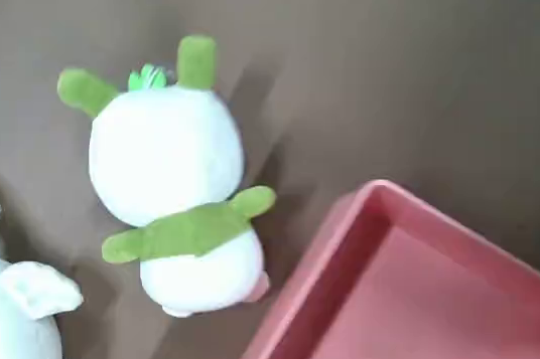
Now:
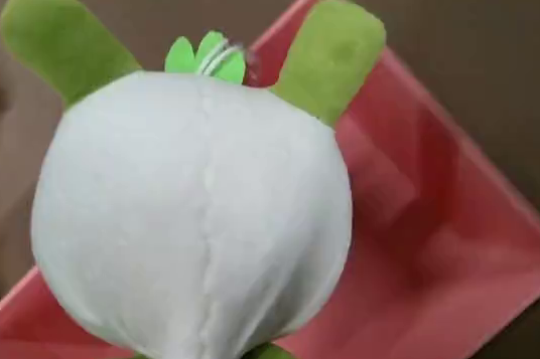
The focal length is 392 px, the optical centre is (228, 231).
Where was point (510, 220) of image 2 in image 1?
out of view
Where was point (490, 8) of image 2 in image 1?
[485, 113]
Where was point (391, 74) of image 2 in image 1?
[443, 224]
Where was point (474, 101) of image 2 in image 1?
[495, 187]
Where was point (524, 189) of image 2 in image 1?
out of view
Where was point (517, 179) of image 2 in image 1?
out of view
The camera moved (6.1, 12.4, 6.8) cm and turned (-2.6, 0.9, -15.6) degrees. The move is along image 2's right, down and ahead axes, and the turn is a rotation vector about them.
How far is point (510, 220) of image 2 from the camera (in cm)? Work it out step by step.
Same point in image 1: out of view, so can't triangulate
Depth: about 26.5 cm
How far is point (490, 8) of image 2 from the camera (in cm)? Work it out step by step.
Same point in image 1: (485, 113)
Lens distortion: small
Without the rotation = (485, 113) rotated by (2.6, -0.9, 15.6) degrees = (504, 168)
Disparity in y = 168 - 8 = 160 px
Pixels from centre = 168 - 231 = -63 px
Depth = (focal length * move down - pixels from centre * move ahead) / disparity = (392 * 12.4 - (-63) * 6.8) / 160 = (4860.8 - (-428.4)) / 160 = 5289.2 / 160 = 33.1 cm
